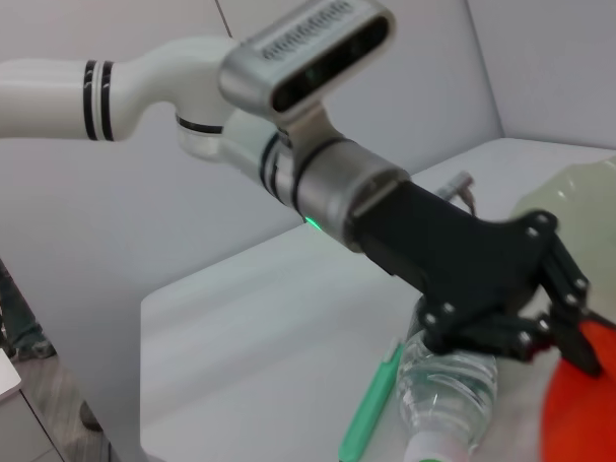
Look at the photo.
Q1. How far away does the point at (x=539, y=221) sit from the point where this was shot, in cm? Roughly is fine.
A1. 32 cm

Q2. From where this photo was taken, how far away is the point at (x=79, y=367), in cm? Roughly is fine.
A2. 90 cm

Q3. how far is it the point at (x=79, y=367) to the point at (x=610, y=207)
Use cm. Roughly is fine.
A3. 73 cm

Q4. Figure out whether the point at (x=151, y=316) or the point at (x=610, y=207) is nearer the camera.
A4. The point at (x=610, y=207)

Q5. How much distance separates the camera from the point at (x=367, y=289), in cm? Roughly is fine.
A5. 63 cm

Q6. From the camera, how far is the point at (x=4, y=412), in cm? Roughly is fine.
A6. 140 cm

